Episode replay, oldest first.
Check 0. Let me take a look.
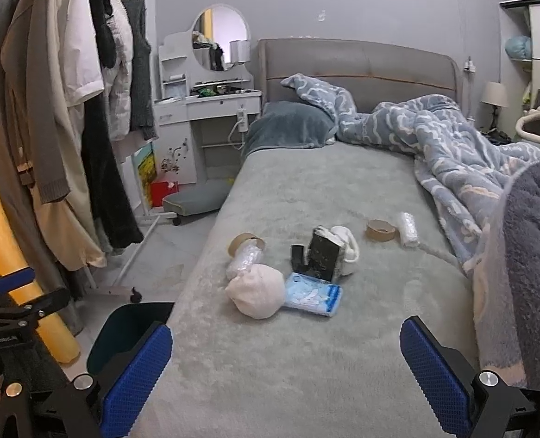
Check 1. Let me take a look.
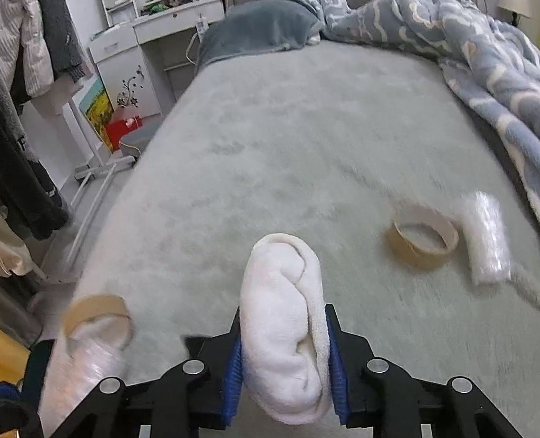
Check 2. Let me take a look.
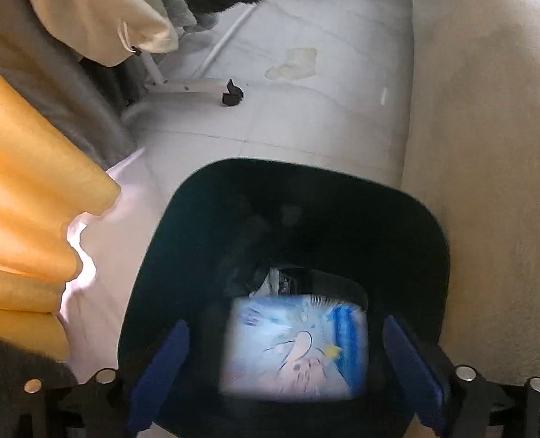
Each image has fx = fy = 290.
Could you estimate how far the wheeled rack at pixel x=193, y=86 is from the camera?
Roughly 61.2 cm.

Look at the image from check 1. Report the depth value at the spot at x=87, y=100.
It's 118.9 cm away.

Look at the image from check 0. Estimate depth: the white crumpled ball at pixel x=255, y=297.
That's 31.7 cm.

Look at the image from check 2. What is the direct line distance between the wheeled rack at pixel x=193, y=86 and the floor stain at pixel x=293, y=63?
Close to 26.2 cm.

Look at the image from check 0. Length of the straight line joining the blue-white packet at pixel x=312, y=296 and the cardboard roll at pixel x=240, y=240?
About 14.8 cm apart.

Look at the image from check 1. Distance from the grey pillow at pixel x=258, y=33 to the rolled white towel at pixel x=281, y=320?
92.1 cm

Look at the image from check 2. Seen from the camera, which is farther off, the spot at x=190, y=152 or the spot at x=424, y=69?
Looks like the spot at x=190, y=152.

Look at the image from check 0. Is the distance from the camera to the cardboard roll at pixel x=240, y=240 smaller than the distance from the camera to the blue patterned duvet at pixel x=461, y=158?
Yes.

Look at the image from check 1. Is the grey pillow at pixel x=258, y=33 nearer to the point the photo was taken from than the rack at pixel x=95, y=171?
Yes.

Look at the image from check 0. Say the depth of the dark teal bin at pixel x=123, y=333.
It's 57.9 cm away.

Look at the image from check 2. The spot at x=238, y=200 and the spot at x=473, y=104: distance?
Somewhere around 22.9 cm.

